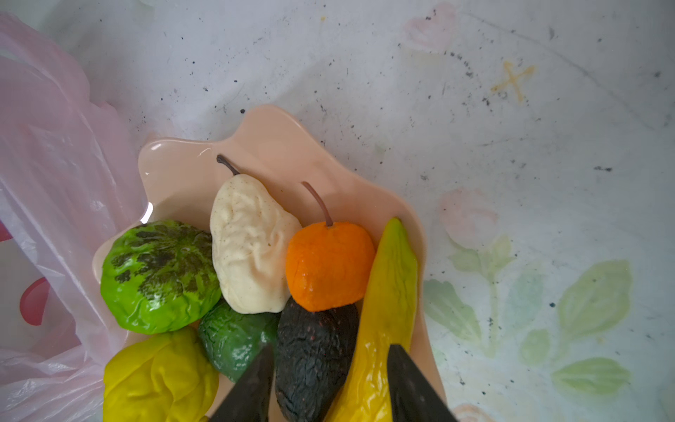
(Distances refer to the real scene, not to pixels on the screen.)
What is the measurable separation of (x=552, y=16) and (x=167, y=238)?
281 millimetres

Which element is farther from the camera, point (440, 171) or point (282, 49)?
point (282, 49)

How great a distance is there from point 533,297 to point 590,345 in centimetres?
4.0

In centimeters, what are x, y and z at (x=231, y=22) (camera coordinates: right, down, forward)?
(-9.3, -17.7, 22.2)

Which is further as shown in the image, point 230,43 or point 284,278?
point 230,43

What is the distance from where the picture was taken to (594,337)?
14.9 centimetres

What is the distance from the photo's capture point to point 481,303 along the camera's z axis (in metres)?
0.167

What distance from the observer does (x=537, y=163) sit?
155 mm

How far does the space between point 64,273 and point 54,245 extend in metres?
0.020

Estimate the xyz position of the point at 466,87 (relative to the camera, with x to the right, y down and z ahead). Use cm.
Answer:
(9.5, -9.0, 16.6)

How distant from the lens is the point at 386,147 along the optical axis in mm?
183

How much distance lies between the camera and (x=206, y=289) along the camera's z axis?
15.9 centimetres

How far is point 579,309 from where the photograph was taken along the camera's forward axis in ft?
0.494

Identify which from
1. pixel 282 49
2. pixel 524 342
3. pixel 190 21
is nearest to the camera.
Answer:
pixel 524 342

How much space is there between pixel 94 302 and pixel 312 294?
0.601 ft

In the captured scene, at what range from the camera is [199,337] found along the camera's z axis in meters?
0.175

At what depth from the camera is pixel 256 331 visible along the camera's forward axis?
6.28 inches
